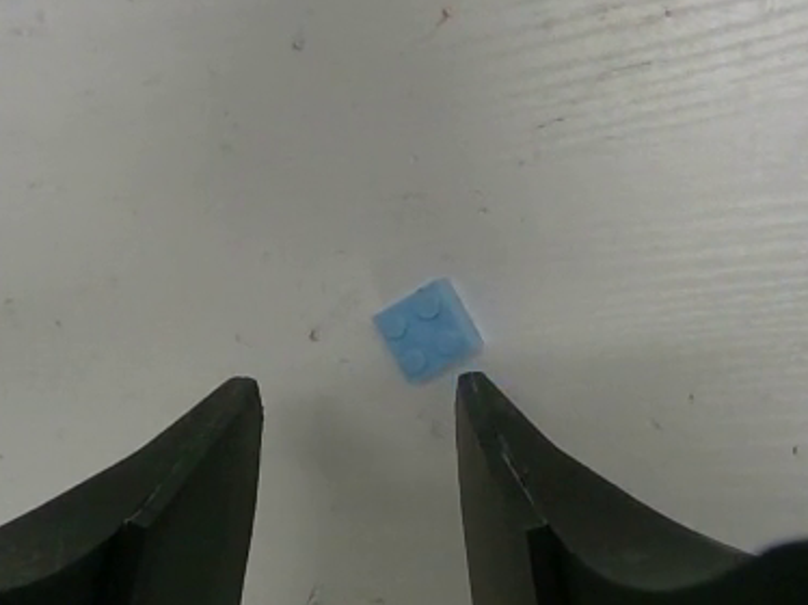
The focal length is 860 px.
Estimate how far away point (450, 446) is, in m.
0.180
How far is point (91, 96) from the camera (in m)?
0.201
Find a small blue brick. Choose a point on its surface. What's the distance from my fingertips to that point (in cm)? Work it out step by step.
Where the fingertips would meet: pixel (356, 393), depth ~ 14.9 cm
Small blue brick: pixel (428, 329), depth ~ 17.3 cm
Ahead = object depth - fingertip depth = 17.3 - 14.9 = 2.4 cm
Right of the fingertips ~ 1.4 cm
Down from the fingertips ~ -1.0 cm
Distance = sqrt(ahead**2 + right**2 + down**2) = sqrt(2.4**2 + 1.4**2 + (-1.0)**2) = 3.0 cm
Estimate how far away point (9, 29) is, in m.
0.206
